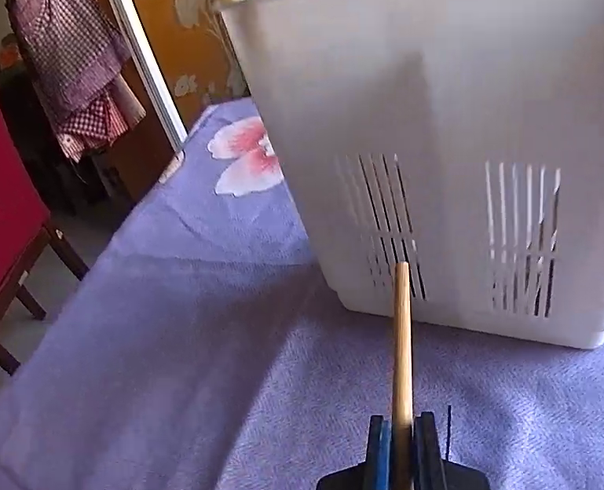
Okay, the point at <49, 178> versus the point at <238, 424>: which one's closer to the camera? Tell me briefly. -> the point at <238, 424>
Depth-wise, the point at <236, 162> or the point at <602, 487>: which comes first? Tell me briefly. -> The point at <602, 487> is closer.
Which of the point at <251, 88> and the point at <452, 303> is at the front, depth-wise? Tell me briefly. -> The point at <251, 88>, I think.
Estimate the distance from the camera to the point at <364, 141>. Tell me briefly. -> Close to 157 millimetres.
